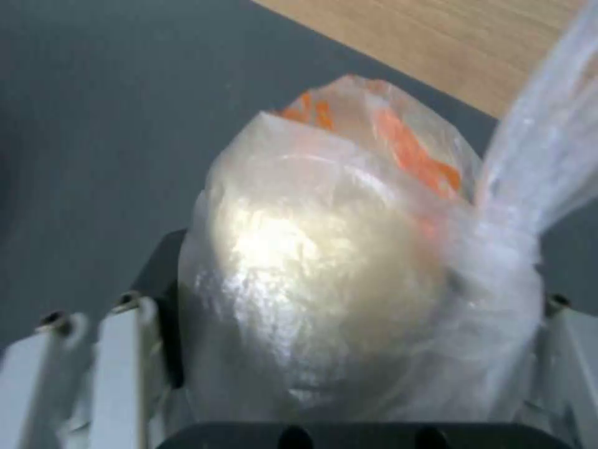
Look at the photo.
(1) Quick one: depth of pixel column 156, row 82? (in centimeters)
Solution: 16.1
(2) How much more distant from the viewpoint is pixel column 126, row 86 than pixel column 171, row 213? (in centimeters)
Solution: 2.4
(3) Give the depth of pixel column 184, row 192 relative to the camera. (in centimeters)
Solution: 13.9
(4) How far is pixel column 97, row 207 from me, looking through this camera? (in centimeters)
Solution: 13.3
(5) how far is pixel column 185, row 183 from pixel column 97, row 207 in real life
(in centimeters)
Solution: 3.8
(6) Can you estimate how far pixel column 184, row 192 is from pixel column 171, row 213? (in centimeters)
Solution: 1.0
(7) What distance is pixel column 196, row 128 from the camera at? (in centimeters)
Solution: 15.2
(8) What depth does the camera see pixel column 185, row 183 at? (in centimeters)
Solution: 14.0
